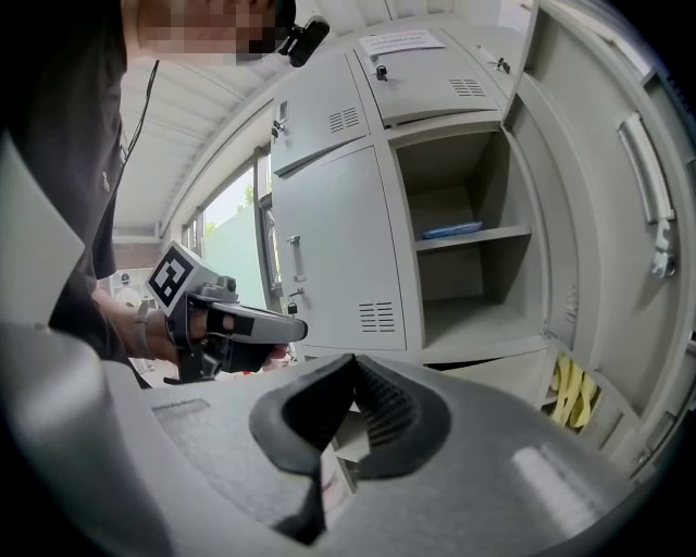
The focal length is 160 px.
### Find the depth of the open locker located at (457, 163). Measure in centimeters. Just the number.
38.4

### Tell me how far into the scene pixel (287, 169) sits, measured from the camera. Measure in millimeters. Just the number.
365

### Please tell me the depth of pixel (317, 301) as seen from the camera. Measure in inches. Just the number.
14.5

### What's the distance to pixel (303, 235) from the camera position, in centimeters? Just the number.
36.8

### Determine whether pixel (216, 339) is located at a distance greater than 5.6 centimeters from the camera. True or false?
true

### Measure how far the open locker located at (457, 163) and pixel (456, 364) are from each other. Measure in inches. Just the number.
20.9

